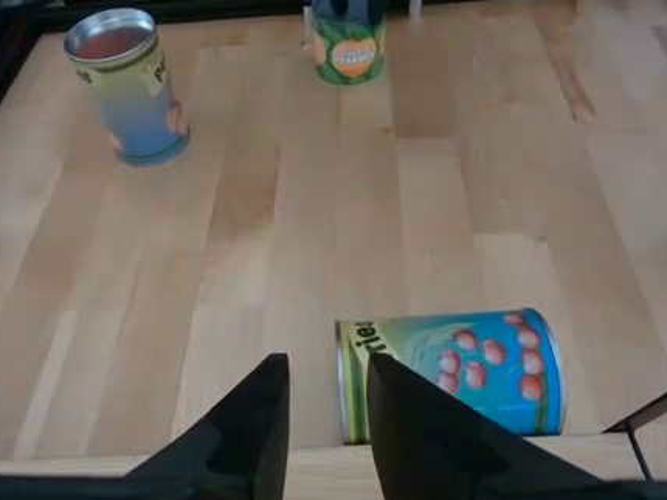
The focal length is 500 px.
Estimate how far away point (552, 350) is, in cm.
22.4
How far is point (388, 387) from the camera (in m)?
0.088
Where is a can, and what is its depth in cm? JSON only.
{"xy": [114, 48], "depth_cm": 37.3}
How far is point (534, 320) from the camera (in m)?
0.235
